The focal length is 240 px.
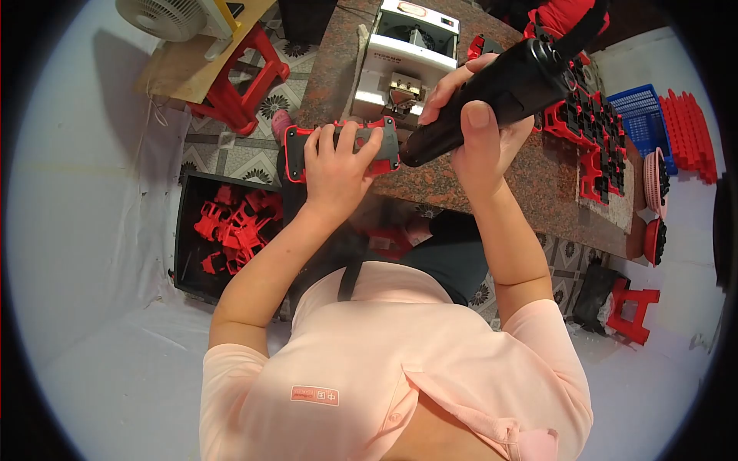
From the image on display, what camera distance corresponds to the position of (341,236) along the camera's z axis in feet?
1.67

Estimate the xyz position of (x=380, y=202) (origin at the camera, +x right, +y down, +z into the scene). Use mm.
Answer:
(38, -128, 1052)

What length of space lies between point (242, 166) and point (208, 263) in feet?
1.58

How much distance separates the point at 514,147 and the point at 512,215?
3.86 inches

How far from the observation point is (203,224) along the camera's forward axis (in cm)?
77.1

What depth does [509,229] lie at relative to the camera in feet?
0.73

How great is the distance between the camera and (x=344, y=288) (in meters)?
0.37

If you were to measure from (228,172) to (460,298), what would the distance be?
110.3 centimetres

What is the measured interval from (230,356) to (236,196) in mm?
840

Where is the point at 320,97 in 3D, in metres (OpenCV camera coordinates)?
(-0.090, -0.240, 0.369)

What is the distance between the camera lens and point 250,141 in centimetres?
98.7

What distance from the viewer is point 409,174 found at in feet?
1.33

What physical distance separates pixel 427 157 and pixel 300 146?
16.7 centimetres

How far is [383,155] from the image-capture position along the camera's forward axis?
310 mm

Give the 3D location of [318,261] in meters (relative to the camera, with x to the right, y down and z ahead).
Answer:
(-0.104, 0.060, 0.458)

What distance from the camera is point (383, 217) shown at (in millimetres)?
1093

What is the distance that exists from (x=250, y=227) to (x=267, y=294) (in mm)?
643

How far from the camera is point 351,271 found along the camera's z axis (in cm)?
40.3
